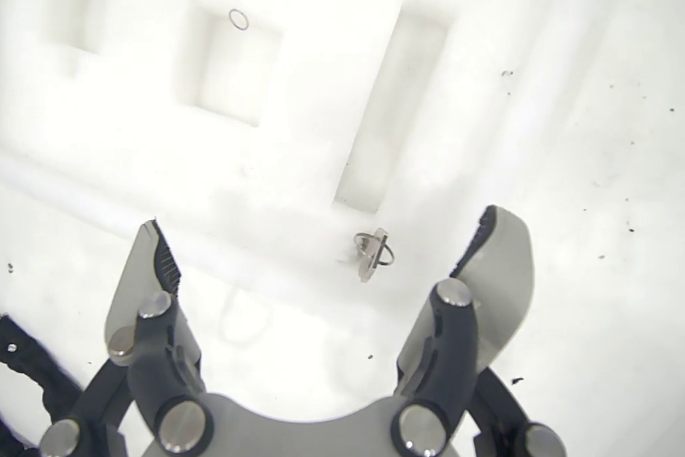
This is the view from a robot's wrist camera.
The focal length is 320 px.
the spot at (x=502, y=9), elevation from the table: 0.035 meters
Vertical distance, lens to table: 0.185 meters
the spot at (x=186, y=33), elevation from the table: 0.031 meters
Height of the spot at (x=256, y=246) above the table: 0.035 meters
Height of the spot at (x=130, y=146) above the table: 0.034 meters
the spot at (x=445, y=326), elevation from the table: 0.116 meters
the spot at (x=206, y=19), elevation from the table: 0.031 meters
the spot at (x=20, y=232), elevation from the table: 0.000 meters
